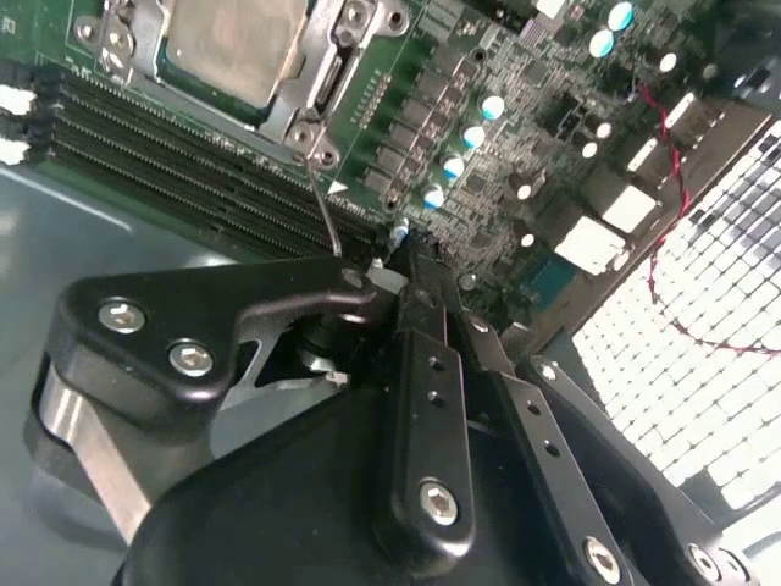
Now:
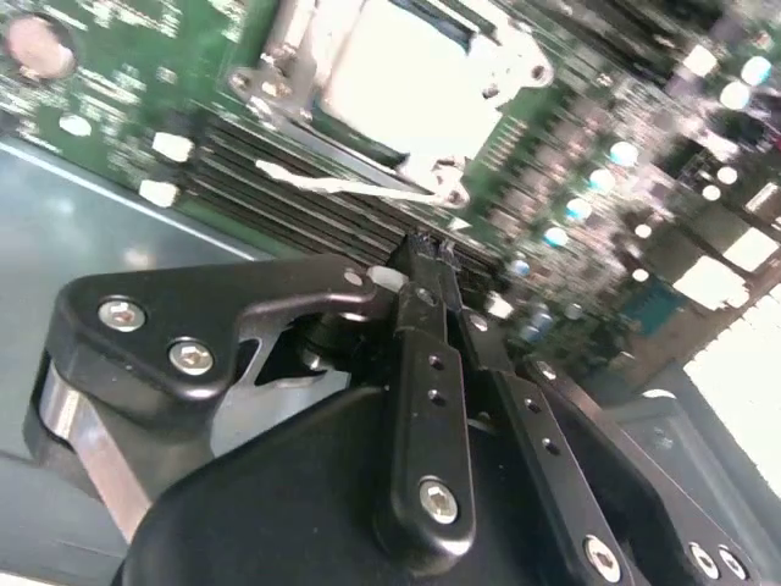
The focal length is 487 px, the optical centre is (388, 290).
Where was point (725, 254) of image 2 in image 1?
[604, 215]
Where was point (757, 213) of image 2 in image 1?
[639, 172]
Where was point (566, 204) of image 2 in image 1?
[444, 164]
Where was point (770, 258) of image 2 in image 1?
[649, 218]
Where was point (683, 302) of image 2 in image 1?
[574, 269]
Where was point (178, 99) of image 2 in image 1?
[26, 52]
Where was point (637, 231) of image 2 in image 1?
[520, 192]
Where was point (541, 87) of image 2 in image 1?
[398, 36]
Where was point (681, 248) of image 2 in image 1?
[568, 211]
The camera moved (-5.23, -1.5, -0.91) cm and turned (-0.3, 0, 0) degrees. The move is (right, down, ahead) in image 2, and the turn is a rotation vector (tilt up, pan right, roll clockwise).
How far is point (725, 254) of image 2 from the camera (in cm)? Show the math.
Same point in image 1: (604, 215)
Lens distortion: small
Corrected for the turn = (604, 215) rotated by (0.3, 0, 0) degrees = (604, 212)
Disparity in x = 604 - 725 = -121 px
Pixels from centre = 604 - 388 = 216 px
Depth = (focal length * move right - pixels from centre * move ahead) / disparity = (487 * (-5.23) - 216 * (-0.91)) / (-121) = (-2547.01 - (-196.56)) / (-121) = -2350.45 / (-121) = 19.4 cm
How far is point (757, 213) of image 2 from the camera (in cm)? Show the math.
Same point in image 1: (639, 172)
Lens distortion: small
Corrected for the turn = (639, 172) rotated by (0.3, 0, 0) degrees = (639, 169)
Disparity in x = 639 - 757 = -118 px
Pixels from centre = 639 - 388 = 251 px
Depth = (focal length * move right - pixels from centre * move ahead) / disparity = (487 * (-5.23) - 251 * (-0.91)) / (-118) = (-2547.01 - (-228.41)) / (-118) = -2318.6 / (-118) = 19.6 cm
